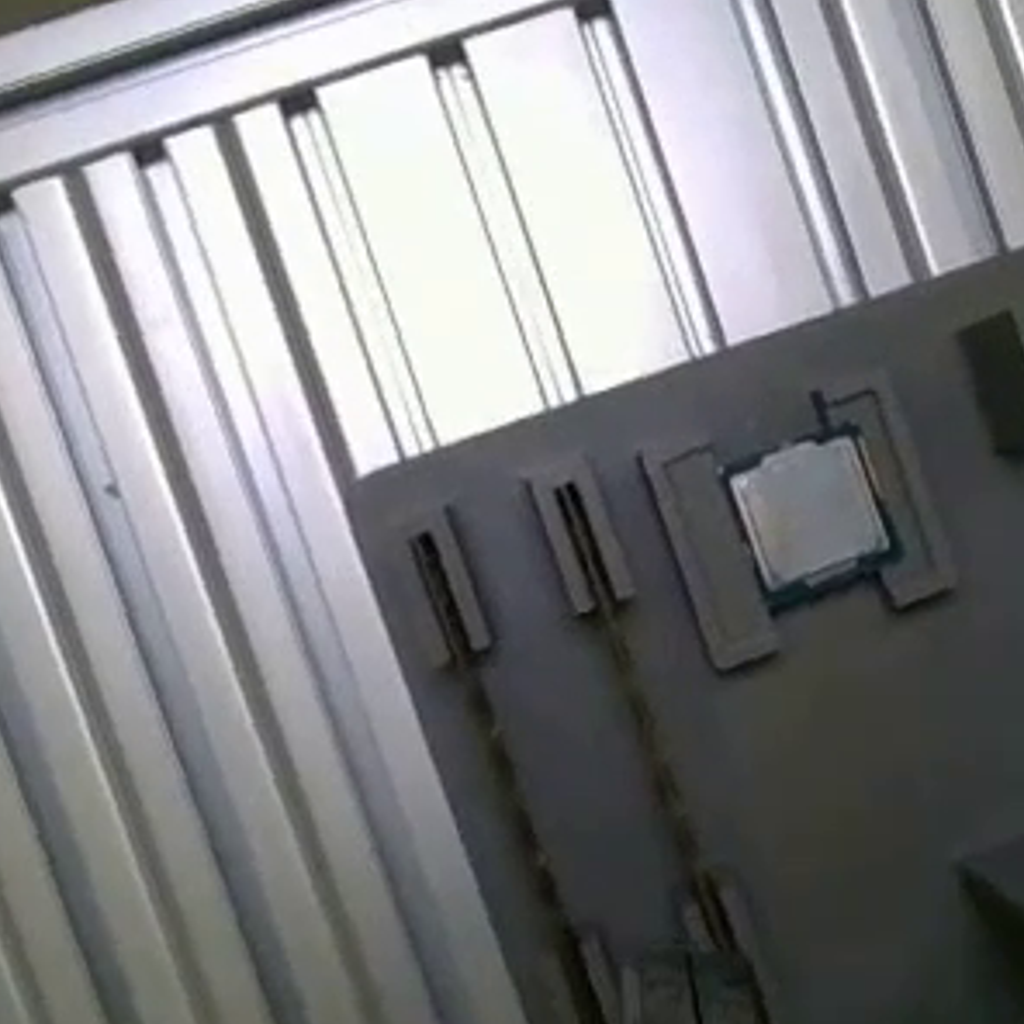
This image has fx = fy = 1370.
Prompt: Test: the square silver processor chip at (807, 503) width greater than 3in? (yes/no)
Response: No

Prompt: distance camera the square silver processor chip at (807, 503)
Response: About 33.4cm

